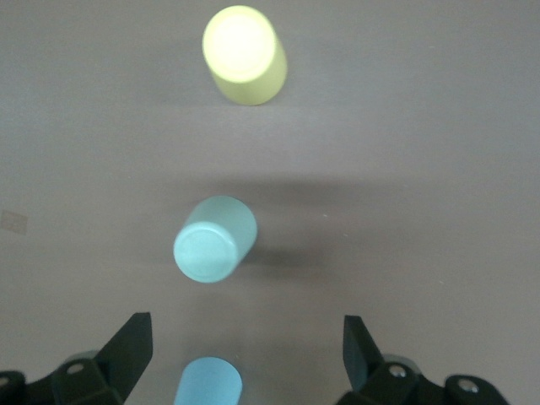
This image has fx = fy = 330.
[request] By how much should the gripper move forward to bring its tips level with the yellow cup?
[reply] approx. 10.6 cm
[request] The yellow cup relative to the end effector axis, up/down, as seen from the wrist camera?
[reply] up by 16.7 cm
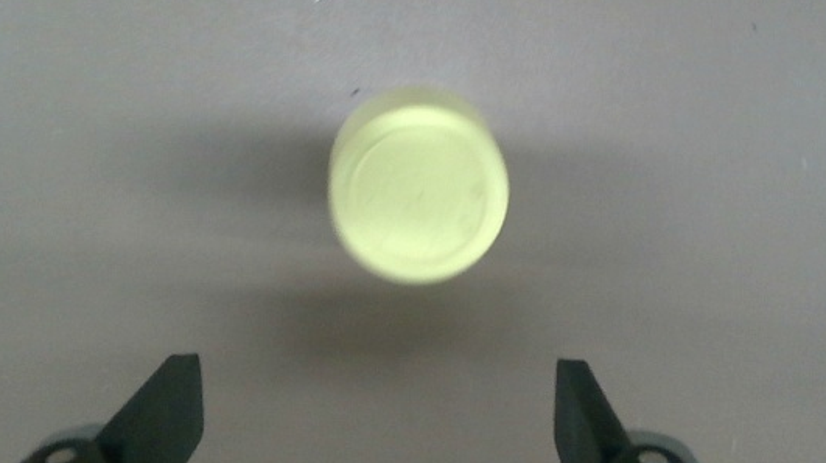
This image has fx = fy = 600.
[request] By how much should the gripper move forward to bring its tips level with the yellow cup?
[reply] approx. 2.7 cm
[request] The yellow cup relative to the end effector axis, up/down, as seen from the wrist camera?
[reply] up by 5.3 cm
